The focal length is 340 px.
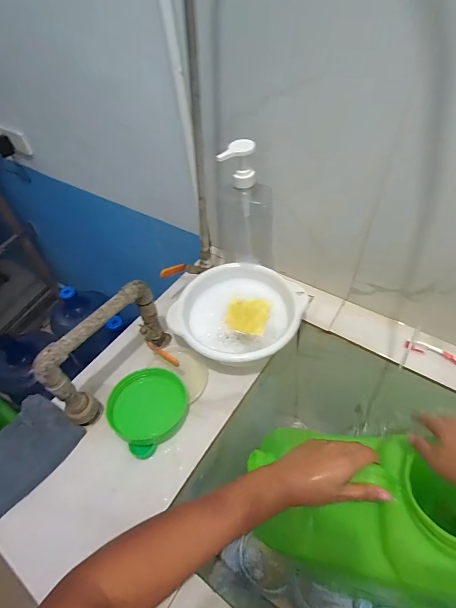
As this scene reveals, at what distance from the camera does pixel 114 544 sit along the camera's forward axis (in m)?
0.33

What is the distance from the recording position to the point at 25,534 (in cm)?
44.3

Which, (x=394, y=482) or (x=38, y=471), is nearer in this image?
(x=394, y=482)

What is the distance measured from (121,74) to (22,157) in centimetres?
50.8

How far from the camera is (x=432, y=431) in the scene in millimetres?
371

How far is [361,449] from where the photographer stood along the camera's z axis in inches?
16.23

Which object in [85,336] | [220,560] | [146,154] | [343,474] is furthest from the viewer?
[146,154]

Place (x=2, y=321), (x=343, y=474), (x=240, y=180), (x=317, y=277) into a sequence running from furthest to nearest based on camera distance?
(x=2, y=321) → (x=317, y=277) → (x=240, y=180) → (x=343, y=474)

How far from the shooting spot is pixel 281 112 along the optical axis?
52.1 centimetres

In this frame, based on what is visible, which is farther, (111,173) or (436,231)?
(111,173)

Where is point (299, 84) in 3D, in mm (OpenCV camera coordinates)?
(105, -321, 489)

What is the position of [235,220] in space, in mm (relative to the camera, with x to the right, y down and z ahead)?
(15, -162, 649)

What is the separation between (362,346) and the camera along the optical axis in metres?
0.60

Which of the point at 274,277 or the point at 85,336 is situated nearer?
the point at 85,336

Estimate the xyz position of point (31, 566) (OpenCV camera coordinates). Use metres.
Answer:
(-0.244, 0.326, 0.417)

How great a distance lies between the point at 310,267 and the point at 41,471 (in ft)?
1.87

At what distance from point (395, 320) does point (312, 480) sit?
14.47 inches

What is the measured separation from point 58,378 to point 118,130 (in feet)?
2.74

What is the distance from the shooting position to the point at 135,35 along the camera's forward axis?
2.847ft

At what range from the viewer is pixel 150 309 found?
1.790ft

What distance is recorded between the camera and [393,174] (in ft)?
1.52

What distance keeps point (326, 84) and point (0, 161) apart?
1.31 meters

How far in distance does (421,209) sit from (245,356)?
322 mm
